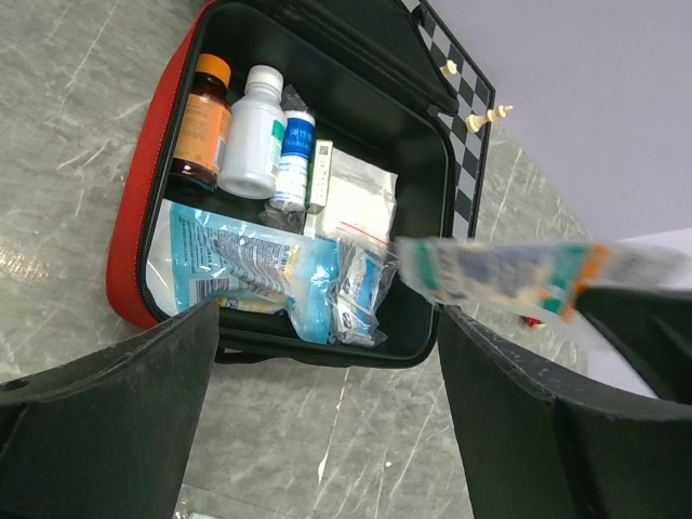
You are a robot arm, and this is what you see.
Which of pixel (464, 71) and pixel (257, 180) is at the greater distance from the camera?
pixel (464, 71)
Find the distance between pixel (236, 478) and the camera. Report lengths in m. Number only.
0.328
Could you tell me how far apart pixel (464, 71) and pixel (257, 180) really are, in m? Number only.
0.452
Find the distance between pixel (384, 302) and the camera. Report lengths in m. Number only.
0.422
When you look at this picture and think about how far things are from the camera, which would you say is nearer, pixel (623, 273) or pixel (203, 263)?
pixel (623, 273)
